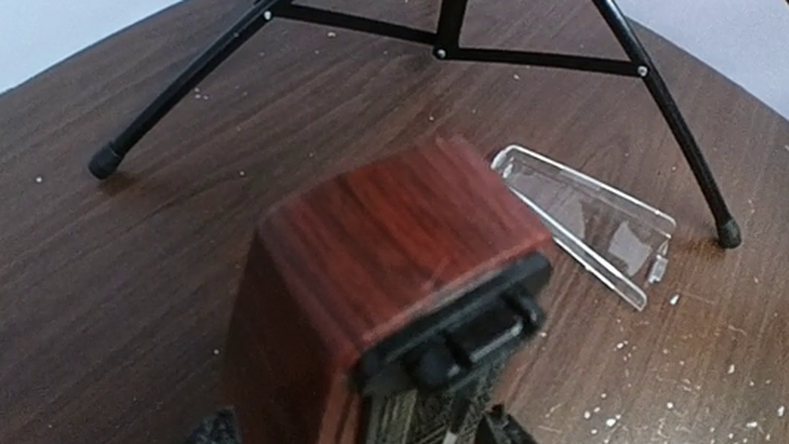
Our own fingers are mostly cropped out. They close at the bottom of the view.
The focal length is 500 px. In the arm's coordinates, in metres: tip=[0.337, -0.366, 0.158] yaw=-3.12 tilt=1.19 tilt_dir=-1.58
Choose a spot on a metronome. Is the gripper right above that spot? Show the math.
Metronome: at (384, 241)
Where the gripper would land: (357, 435)
Gap right in the picture ≈ 0.000 m
Gap up in the picture ≈ 0.012 m
Picture right, in the arm's axes = (cos(yaw), sin(yaw)) = (cos(-3.12), sin(-3.12)) = (-1.000, -0.022)
Picture up, in the arm's axes = (-sin(yaw), cos(yaw)) = (0.022, -1.000)
Move = gap right * picture right + gap up * picture up = 0.000 * (-1.000, -0.022) + 0.012 * (0.022, -1.000) = (0.000, -0.012) m
Goal = tip + move = (0.337, -0.366) + (0.000, -0.012) = (0.337, -0.378) m
Length of the move = sqrt(0.000^2 + (-0.012)^2) = 0.012 m
Lined up (within 0.02 m)? 0.012 < 0.02, so yes
